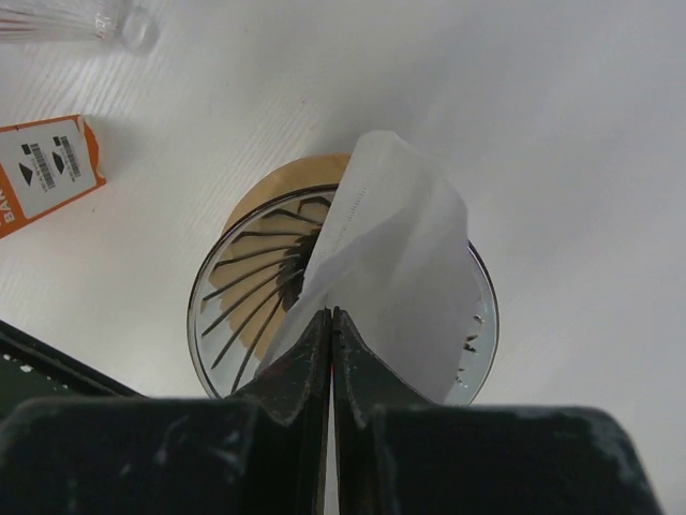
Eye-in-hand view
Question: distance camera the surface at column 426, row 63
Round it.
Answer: 0.30m

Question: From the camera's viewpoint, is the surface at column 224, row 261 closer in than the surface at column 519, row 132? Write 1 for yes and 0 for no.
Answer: 1

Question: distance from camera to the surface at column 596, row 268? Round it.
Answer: 0.35m

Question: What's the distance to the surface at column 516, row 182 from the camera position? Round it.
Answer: 0.33m

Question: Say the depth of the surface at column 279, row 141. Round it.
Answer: 0.31m

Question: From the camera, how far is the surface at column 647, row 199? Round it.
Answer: 0.33m

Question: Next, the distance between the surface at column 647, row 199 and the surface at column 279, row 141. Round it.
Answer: 0.30m

